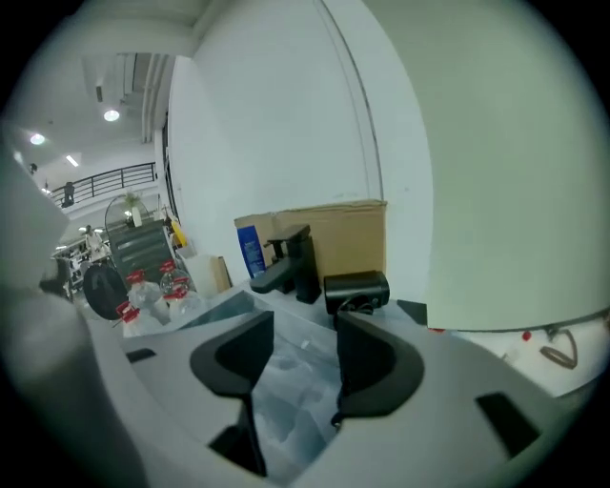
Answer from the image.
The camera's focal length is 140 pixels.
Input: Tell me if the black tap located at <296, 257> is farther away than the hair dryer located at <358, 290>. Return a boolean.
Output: true
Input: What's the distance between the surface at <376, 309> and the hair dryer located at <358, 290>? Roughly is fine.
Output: about 8 cm
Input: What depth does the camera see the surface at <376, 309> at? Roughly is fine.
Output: about 25 cm
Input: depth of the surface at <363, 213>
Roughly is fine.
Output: about 27 cm
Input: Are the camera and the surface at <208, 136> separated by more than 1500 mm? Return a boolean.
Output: false
